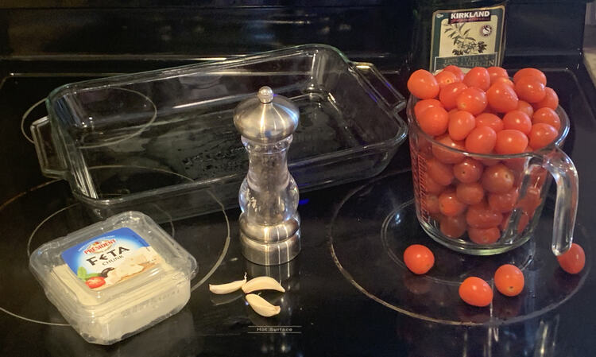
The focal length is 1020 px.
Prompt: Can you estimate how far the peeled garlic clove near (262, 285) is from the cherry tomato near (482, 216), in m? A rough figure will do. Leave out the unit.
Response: 0.19

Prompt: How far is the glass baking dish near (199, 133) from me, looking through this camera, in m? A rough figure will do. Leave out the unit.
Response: 1.01

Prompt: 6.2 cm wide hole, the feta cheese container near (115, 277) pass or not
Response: No

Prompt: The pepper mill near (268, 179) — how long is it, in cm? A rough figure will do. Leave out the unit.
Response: 15

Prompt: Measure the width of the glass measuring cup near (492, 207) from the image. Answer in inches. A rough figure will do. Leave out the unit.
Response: 5

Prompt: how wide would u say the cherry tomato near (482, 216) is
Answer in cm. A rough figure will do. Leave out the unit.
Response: 2

